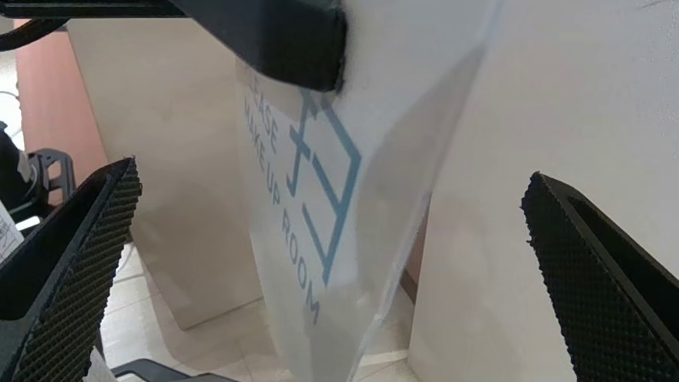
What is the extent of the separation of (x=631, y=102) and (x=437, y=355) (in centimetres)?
58.1

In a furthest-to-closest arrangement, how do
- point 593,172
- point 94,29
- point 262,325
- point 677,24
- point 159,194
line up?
1. point 262,325
2. point 159,194
3. point 94,29
4. point 593,172
5. point 677,24

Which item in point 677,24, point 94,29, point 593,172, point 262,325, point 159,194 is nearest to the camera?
point 677,24

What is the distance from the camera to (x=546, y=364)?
610 millimetres

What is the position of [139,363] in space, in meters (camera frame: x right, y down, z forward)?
(-0.342, 0.293, 0.800)

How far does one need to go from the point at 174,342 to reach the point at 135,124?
0.570 metres

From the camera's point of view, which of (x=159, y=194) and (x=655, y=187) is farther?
(x=159, y=194)

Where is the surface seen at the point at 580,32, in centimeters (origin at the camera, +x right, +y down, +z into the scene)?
(17.4, -11.5, 39.0)

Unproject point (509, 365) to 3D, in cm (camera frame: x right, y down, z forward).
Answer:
(22.2, 23.5, 68.7)

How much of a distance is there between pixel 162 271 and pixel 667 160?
31.56 inches

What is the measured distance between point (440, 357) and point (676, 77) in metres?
0.607

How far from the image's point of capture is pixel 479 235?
624 millimetres

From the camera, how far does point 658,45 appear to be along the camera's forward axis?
1.134ft

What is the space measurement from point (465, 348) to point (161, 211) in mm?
532

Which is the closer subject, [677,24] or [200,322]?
[677,24]

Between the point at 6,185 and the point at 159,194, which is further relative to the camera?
the point at 159,194

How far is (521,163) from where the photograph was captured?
50.5cm

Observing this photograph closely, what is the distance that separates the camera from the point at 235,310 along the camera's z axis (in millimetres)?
1083

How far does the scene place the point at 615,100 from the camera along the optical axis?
38.8 centimetres

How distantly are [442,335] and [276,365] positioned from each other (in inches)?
14.43

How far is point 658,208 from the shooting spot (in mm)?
393

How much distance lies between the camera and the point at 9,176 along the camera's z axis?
0.494 m

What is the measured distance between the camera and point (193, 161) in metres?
0.788
